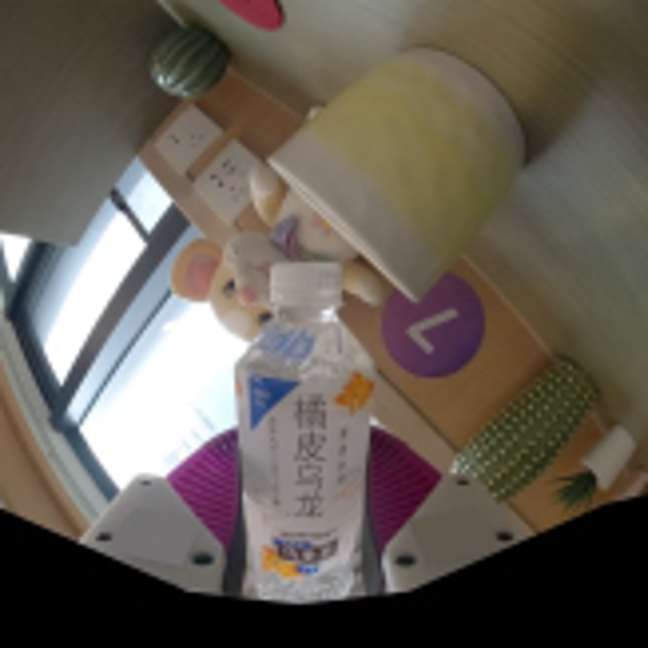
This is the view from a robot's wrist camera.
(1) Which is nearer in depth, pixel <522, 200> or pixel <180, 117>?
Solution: pixel <522, 200>
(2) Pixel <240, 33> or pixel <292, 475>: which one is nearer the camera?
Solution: pixel <292, 475>
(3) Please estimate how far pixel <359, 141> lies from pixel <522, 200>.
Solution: 0.112 m
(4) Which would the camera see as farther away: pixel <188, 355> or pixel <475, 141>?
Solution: pixel <188, 355>
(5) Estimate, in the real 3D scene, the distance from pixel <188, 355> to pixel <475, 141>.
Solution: 1.238 m
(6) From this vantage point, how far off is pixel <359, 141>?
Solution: 0.108 m
